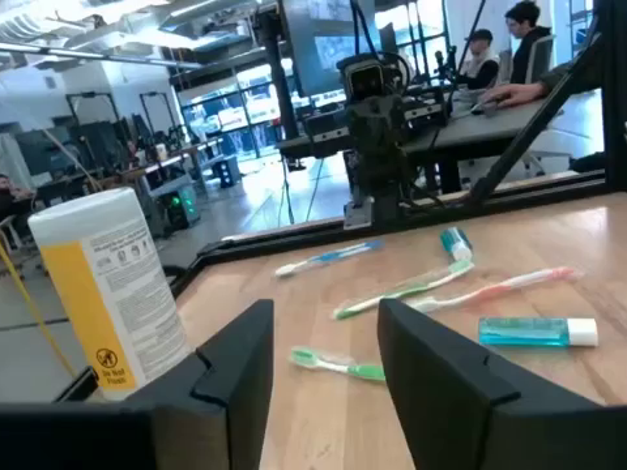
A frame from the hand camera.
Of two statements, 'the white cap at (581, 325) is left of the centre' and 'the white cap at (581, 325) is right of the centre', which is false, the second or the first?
the first

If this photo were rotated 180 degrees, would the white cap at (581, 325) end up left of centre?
yes

